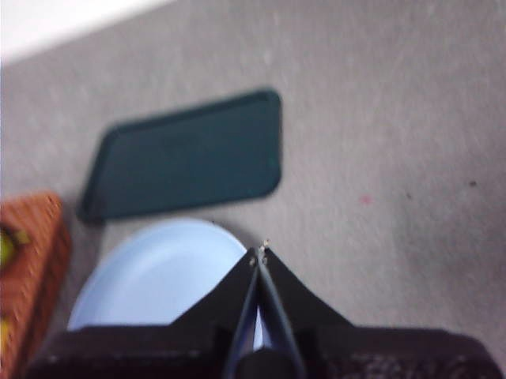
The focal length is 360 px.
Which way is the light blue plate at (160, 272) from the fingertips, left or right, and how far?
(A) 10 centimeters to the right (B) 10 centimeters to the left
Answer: B
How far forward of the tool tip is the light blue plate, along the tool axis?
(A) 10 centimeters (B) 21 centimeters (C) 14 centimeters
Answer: B
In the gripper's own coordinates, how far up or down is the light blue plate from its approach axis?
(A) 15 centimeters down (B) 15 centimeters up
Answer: A
